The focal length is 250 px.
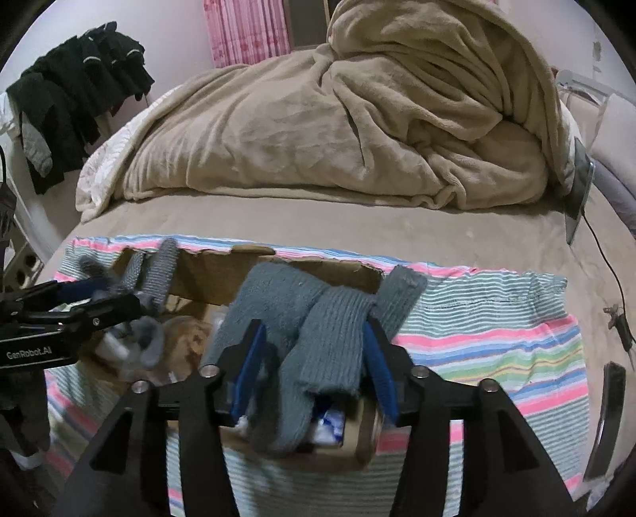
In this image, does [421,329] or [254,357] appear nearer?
[254,357]

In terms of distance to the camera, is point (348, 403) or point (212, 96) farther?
point (212, 96)

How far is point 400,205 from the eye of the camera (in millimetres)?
355

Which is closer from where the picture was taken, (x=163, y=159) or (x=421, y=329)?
(x=421, y=329)

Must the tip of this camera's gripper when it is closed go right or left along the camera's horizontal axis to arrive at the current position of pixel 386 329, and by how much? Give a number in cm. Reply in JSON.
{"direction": "right", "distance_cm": 3.5}

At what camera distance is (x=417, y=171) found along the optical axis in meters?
0.311

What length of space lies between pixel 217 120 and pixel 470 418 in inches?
18.74

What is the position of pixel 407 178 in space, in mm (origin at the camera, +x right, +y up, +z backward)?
(133, 118, -321)

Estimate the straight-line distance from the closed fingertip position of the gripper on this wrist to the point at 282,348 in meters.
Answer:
0.024

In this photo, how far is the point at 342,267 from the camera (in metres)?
0.159

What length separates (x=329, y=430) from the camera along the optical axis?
0.395 ft

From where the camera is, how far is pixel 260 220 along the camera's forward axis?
0.354 metres

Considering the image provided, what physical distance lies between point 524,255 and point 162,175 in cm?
66.9

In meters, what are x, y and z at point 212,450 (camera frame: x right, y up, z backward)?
(-0.025, -0.047, -0.043)

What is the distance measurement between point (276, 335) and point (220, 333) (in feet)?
0.109

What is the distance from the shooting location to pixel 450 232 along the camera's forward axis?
30.6cm

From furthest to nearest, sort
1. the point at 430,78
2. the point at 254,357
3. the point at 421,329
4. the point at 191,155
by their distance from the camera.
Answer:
the point at 191,155
the point at 430,78
the point at 421,329
the point at 254,357

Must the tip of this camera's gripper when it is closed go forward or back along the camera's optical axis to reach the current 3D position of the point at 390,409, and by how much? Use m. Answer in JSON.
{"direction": "back", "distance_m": 0.063}

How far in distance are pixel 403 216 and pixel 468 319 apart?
0.187m

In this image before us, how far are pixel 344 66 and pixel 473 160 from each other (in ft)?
0.832

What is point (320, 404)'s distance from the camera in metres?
0.129

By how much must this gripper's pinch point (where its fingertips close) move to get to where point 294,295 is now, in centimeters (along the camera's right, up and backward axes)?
(-1.3, 1.6, -1.2)

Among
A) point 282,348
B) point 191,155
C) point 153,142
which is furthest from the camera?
point 153,142

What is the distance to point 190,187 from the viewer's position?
43.0 centimetres

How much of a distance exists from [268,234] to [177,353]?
0.211 metres

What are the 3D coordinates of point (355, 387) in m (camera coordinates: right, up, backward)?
(0.018, -0.055, -0.095)

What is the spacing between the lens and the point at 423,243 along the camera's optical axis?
0.968ft
